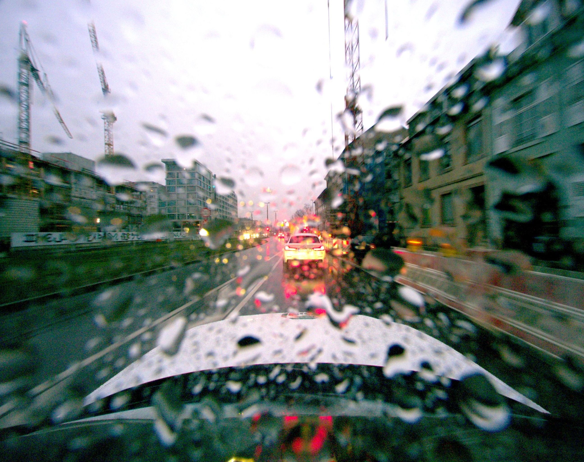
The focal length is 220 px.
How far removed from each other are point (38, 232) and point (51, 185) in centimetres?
1401

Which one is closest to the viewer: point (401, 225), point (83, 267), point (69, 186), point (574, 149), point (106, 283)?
point (106, 283)

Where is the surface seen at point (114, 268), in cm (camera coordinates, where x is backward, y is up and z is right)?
(-1002, -175, -832)

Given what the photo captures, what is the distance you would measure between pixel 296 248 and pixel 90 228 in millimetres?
62481

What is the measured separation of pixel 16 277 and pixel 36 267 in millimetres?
4761

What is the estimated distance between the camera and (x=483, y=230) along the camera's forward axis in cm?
1268

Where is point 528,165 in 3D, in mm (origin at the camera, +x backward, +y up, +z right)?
(-9539, 2755, 10125)

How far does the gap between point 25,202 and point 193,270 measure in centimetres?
4064

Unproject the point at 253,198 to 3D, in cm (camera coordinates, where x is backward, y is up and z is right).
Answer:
(-1352, 188, -265)

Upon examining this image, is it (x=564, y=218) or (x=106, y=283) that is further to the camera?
(x=564, y=218)

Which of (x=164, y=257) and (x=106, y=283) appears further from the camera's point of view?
(x=164, y=257)

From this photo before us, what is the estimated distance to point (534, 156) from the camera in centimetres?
920

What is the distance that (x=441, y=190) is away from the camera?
48.9ft

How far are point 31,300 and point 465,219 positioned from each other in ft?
58.9

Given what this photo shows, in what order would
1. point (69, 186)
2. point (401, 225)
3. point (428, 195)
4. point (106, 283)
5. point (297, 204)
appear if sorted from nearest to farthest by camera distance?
point (106, 283), point (428, 195), point (401, 225), point (69, 186), point (297, 204)

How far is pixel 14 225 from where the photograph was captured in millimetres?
31980

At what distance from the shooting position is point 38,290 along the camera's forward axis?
5731 mm

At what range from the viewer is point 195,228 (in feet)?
42.3

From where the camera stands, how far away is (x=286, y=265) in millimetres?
8284

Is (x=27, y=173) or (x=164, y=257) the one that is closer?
(x=164, y=257)

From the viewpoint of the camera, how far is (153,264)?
10.3 meters

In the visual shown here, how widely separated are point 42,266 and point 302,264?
1642 centimetres

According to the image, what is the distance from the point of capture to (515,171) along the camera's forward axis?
1006cm
